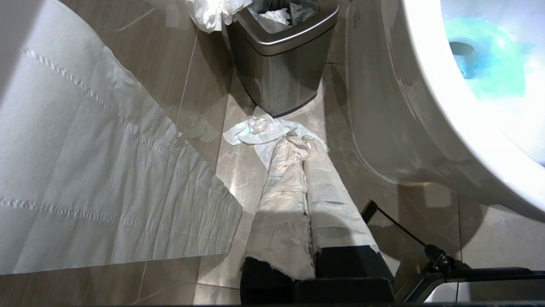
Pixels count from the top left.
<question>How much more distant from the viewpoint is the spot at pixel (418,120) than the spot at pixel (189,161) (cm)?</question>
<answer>8.9 centimetres</answer>
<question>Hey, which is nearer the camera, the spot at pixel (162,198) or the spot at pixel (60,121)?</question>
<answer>The spot at pixel (60,121)</answer>
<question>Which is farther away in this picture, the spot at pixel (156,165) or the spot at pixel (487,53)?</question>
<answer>The spot at pixel (487,53)</answer>
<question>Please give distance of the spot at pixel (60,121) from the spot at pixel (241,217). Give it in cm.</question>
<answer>61.2 centimetres</answer>
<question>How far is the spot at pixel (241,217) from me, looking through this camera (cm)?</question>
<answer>70.1 centimetres</answer>
